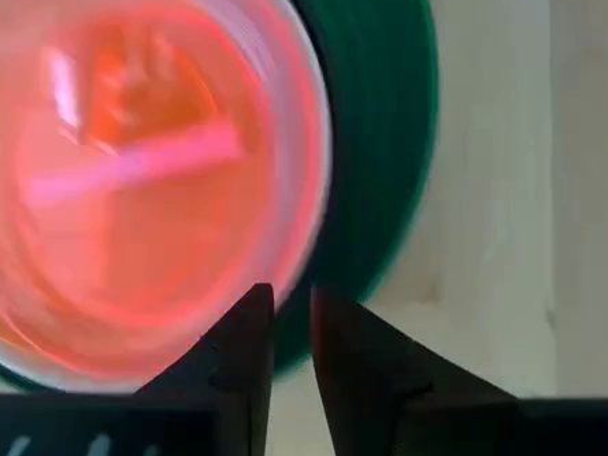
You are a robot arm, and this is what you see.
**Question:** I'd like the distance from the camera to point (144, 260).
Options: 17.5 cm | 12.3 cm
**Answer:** 17.5 cm

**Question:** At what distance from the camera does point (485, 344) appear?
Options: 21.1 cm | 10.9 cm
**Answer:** 21.1 cm

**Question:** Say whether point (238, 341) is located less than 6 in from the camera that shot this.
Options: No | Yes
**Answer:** Yes

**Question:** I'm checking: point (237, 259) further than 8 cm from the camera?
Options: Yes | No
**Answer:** Yes

